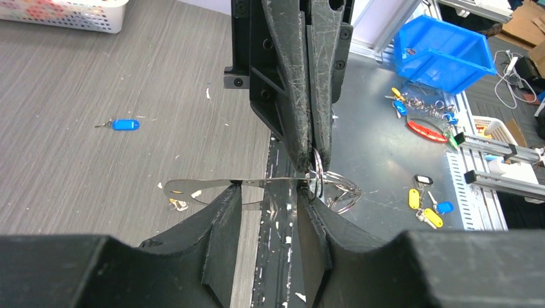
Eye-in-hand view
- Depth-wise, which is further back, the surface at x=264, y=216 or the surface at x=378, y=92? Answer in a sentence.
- The more distant is the surface at x=378, y=92.
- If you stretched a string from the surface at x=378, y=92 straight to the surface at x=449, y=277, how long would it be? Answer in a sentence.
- I get 80.2 centimeters.
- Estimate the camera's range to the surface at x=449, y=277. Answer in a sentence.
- Its depth is about 3.1 centimeters.
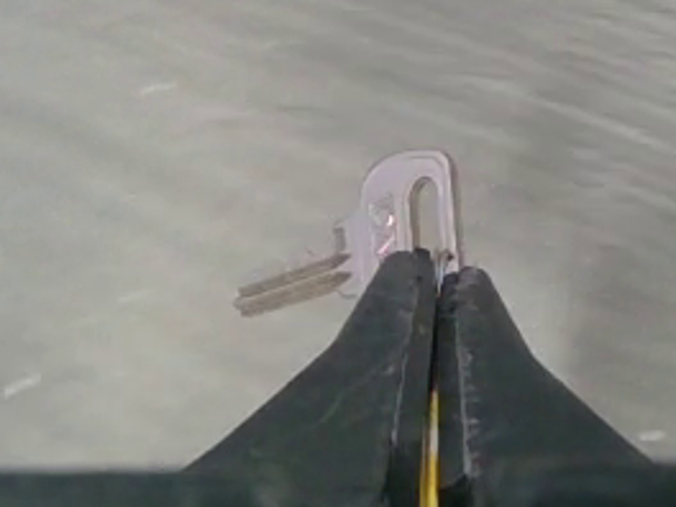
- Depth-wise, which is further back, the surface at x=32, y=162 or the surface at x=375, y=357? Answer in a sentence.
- The more distant is the surface at x=32, y=162.
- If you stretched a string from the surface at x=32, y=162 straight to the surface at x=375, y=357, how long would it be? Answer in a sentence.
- I get 18.9 centimeters.
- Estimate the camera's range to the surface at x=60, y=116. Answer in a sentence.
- Its depth is about 27.6 centimeters.
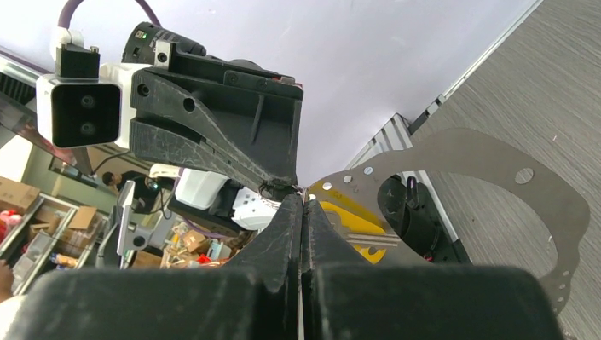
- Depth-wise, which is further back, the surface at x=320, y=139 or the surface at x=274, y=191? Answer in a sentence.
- The more distant is the surface at x=320, y=139.
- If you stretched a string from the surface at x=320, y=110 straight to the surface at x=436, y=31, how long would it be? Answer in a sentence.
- I get 26.2 centimeters.
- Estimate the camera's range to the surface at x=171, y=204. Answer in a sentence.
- Its depth is about 55.2 centimeters.
